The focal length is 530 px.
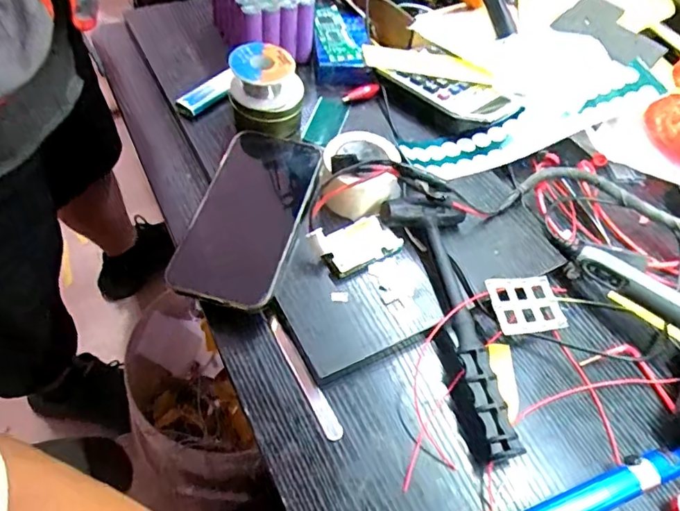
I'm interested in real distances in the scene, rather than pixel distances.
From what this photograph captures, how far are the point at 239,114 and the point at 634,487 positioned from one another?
412 millimetres

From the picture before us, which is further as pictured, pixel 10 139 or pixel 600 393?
pixel 10 139

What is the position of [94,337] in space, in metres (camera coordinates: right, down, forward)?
(-0.529, 0.176, 1.141)

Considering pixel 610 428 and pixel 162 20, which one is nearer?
pixel 610 428

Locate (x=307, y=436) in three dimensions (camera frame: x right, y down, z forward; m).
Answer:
(-0.021, 0.119, 0.349)

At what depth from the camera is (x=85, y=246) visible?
1197 mm

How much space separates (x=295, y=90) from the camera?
1.568 ft

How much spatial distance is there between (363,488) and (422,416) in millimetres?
64

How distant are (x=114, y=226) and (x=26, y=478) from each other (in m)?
0.78

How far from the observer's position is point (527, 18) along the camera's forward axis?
0.55 m

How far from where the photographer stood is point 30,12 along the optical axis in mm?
362

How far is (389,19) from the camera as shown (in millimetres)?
614

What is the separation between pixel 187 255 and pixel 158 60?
0.24 meters

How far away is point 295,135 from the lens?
0.49 m

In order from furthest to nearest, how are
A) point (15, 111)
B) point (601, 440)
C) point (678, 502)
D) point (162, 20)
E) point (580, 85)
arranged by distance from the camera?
point (162, 20)
point (580, 85)
point (15, 111)
point (601, 440)
point (678, 502)

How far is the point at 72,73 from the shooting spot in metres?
0.50

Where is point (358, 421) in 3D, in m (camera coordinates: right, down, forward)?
(0.012, 0.112, 0.359)

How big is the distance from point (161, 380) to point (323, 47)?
520mm

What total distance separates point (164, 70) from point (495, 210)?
449mm

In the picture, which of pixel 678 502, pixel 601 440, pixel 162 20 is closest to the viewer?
pixel 678 502

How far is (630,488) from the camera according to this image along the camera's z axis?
13.23 inches

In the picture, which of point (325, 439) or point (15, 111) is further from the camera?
point (15, 111)

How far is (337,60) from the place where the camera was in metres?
0.53
